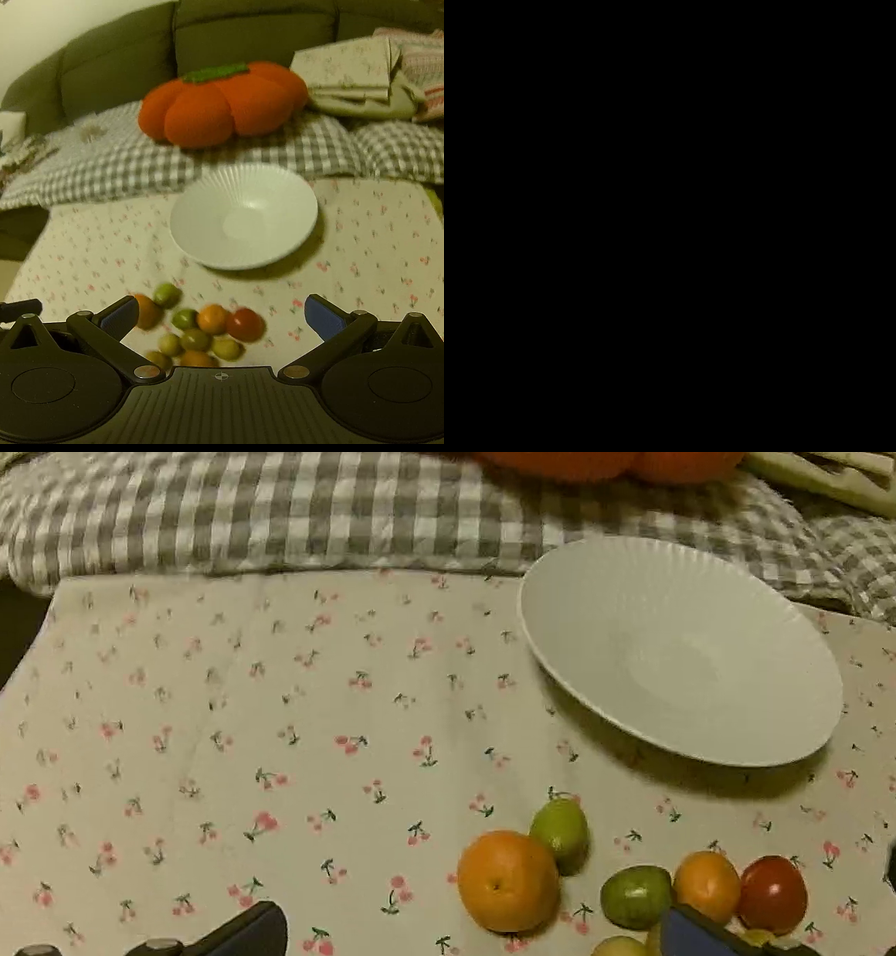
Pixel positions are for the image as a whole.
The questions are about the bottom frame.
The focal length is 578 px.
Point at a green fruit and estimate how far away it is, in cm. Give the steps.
Position in the image: (558, 825)
Opposite edges: (544, 806), (587, 859)
Span in pixels = √((587 − 544)² + (859 − 806)²) = 68 px
Physical span ≈ 3.2 cm
Distance from the camera = focal length × physical span / span in pixels = 578 × 3.2 / 68 = 27.2 cm
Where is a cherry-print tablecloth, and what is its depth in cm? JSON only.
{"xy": [265, 732], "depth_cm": 30.4}
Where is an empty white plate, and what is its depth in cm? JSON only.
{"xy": [681, 649], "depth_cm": 36.8}
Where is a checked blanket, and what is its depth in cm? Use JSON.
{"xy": [265, 478], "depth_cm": 37.7}
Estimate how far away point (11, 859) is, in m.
0.236
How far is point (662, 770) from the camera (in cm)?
30.5
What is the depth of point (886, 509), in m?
0.470
